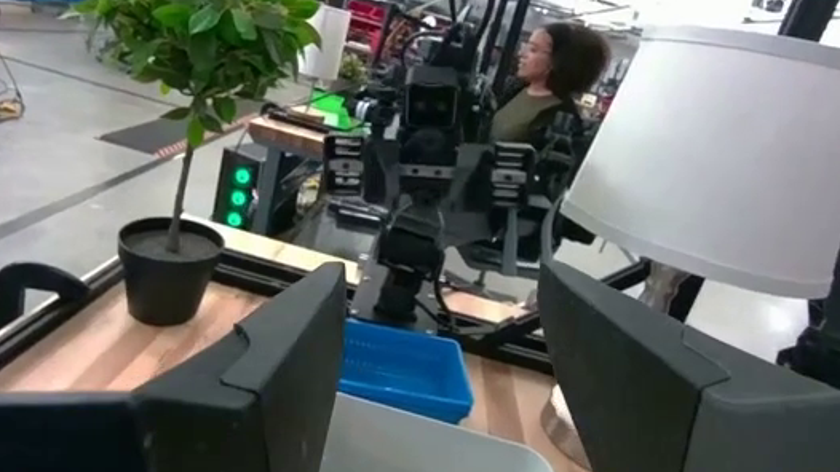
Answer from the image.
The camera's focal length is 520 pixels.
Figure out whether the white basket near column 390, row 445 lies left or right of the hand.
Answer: left
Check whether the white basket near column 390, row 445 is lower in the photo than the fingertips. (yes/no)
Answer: yes
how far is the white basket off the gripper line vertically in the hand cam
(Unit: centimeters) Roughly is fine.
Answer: 27 cm down
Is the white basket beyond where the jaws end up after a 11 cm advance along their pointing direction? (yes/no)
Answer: yes
